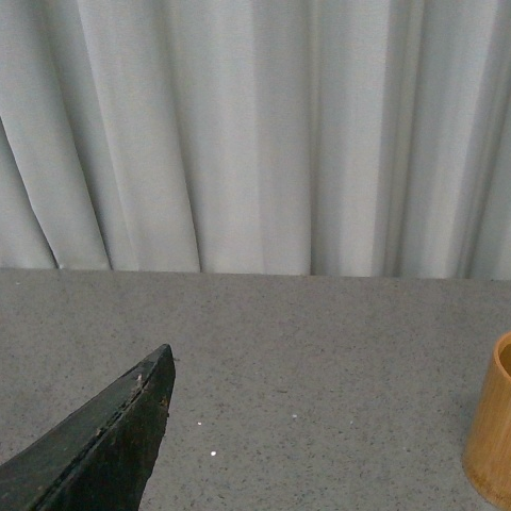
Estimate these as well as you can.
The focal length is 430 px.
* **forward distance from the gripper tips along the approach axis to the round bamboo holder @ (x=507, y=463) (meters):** 0.13
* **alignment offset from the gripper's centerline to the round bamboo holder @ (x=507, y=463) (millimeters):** 147 right / 227 down
